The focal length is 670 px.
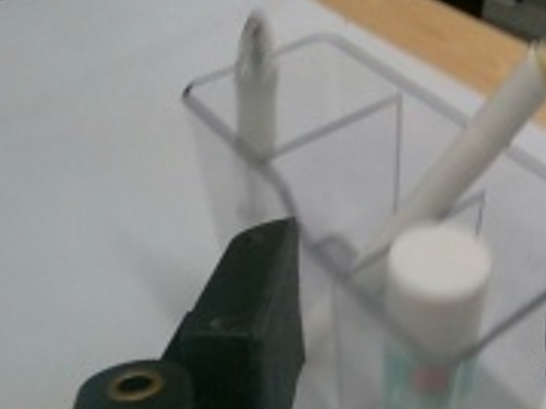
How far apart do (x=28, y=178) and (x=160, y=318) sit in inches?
5.07

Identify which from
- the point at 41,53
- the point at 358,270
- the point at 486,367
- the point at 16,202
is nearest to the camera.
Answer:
the point at 486,367

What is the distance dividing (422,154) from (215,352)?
167 millimetres

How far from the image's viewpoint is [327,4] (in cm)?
53.1

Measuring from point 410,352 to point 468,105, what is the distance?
0.254 meters

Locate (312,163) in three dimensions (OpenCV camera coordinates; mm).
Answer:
(13, -13, 213)

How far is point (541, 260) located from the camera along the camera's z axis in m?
0.194

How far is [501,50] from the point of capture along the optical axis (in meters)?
0.462

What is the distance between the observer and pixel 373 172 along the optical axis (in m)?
0.233

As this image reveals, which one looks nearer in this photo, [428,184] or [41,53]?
[428,184]

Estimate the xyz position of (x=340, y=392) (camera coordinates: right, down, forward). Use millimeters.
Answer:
(23, 63, 219)

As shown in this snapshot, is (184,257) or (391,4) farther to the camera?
(391,4)

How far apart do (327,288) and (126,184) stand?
0.195m

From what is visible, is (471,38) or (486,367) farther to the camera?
(471,38)

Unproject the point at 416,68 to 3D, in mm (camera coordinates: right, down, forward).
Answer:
(92, -86, 417)

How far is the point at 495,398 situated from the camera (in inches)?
7.12

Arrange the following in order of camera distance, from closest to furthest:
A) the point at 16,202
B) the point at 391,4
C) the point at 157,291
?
1. the point at 157,291
2. the point at 16,202
3. the point at 391,4

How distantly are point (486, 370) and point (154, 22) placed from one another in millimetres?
391

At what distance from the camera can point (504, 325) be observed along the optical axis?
6.06 inches

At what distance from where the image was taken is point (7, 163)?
0.379 m

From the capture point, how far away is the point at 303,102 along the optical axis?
24.9 centimetres

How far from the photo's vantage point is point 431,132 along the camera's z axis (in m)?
0.216

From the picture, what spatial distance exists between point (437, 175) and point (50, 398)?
17.1 cm
